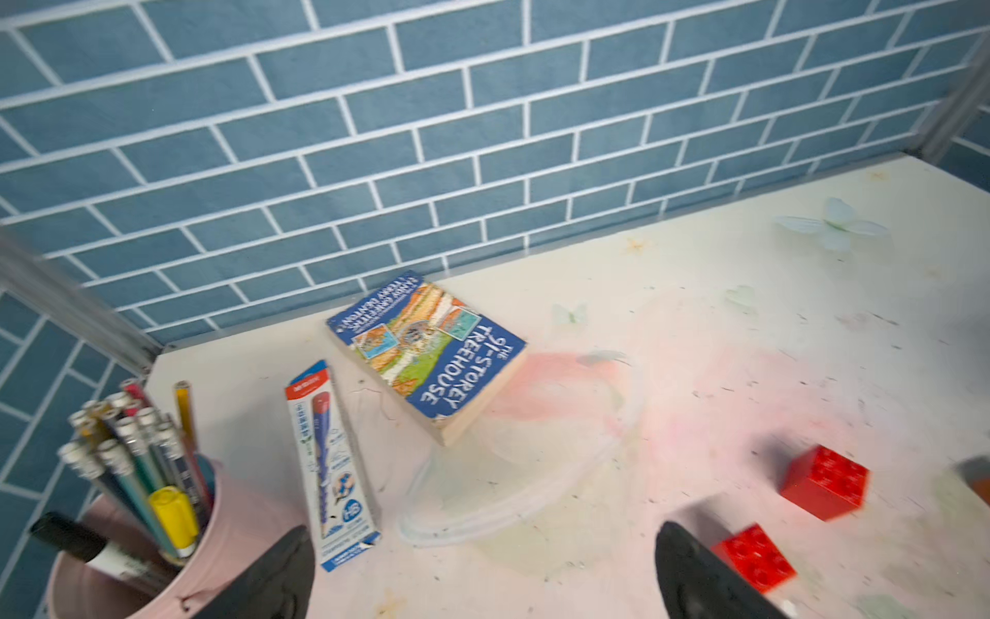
Prompt: To aim at the pink pen cup, where should the TCP go, across and up or down?
Response: left: 24.0 centimeters, down: 14.5 centimeters

Prompt: What is the forward (approach-axis) distance from the jaw tips to the book?
Response: about 26.1 centimeters

Prompt: How far does the arm still need to advance before the fingertips are even with the pink pen cup?
Response: about 6.7 centimeters

Prompt: How much further along its pointing direction must the tool tip go to reach the level of the pencil box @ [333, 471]?
Response: about 17.0 centimeters

Prompt: Based on this wrist cam shot, is the pencil box left of where the TCP is now? (yes/no)
Response: yes

Prompt: Tell me whether the book sits left of the fingers. (yes/no)
Response: yes

